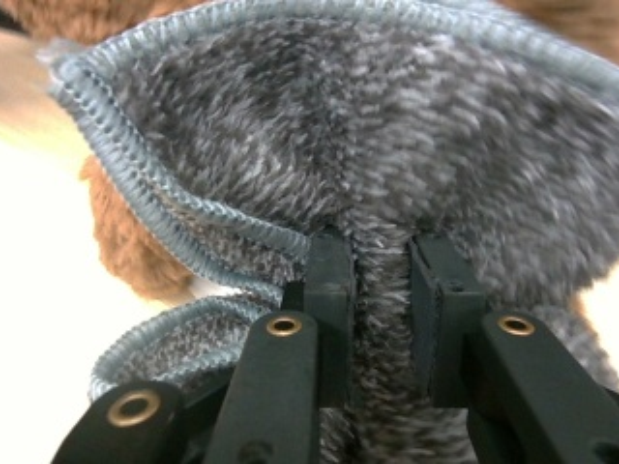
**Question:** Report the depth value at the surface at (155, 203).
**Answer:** 0.097 metres

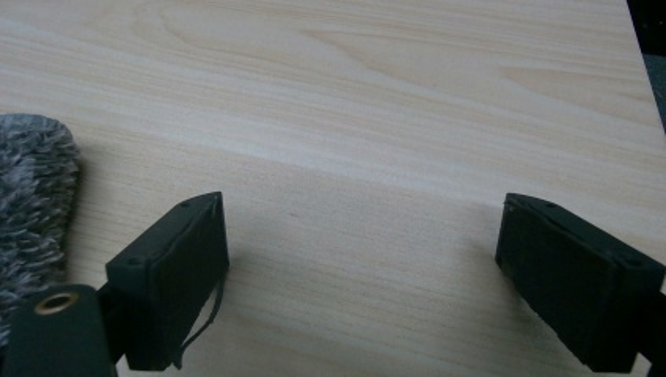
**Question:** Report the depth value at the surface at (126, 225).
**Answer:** 0.108 metres

